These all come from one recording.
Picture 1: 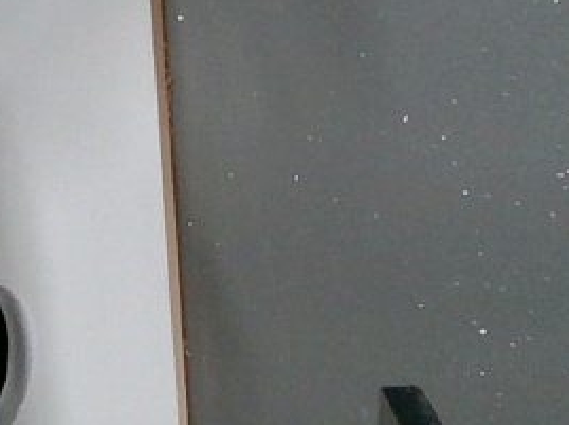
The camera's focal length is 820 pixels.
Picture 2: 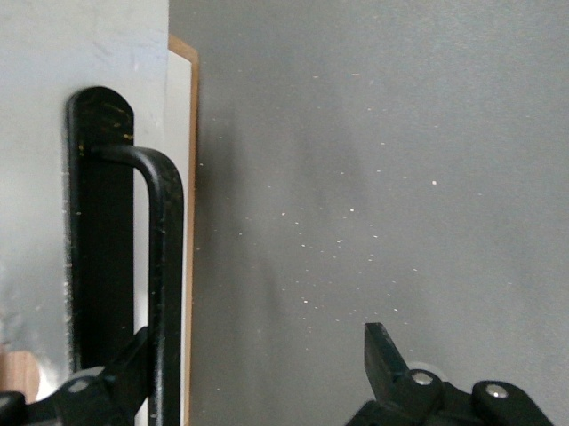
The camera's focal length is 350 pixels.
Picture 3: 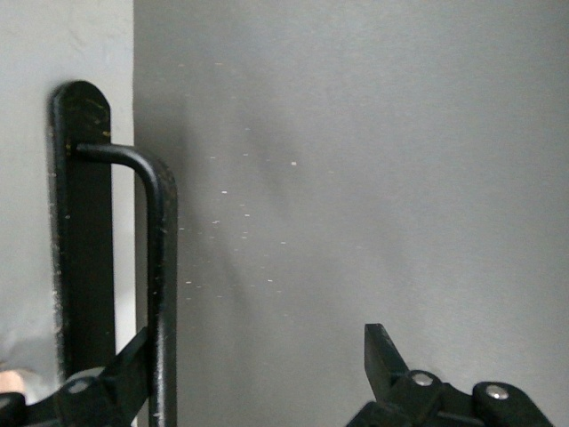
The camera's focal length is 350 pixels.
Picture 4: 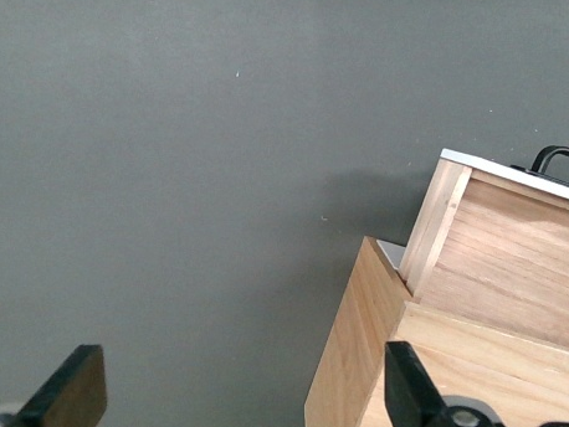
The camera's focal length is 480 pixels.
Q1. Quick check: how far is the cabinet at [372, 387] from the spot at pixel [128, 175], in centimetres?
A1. 37 cm

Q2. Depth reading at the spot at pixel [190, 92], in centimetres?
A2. 57 cm

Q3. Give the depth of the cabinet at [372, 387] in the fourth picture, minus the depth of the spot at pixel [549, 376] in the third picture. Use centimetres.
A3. 16 cm

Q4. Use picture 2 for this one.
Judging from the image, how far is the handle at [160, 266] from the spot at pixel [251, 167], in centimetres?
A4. 17 cm

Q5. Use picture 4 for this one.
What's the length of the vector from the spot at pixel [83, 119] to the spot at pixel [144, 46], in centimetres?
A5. 12 cm

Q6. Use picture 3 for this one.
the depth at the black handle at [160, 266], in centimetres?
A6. 12 cm

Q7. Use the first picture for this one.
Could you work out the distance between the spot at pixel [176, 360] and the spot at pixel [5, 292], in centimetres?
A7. 12 cm

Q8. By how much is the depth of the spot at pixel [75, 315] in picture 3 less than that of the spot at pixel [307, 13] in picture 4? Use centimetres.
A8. 41 cm

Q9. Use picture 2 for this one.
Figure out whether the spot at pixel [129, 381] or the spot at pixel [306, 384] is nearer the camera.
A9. the spot at pixel [129, 381]

